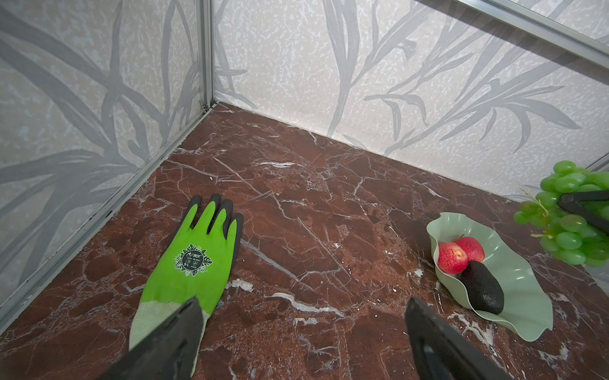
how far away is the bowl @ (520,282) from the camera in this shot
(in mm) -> Estimated at 422 mm.
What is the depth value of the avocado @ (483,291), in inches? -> The depth is 14.7 in.
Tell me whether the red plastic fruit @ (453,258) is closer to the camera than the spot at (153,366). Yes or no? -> no
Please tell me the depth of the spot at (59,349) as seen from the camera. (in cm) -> Roughly 22.5 cm from the viewpoint.
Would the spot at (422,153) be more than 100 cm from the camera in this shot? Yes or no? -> no
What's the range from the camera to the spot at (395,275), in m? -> Maybe 0.402 m.
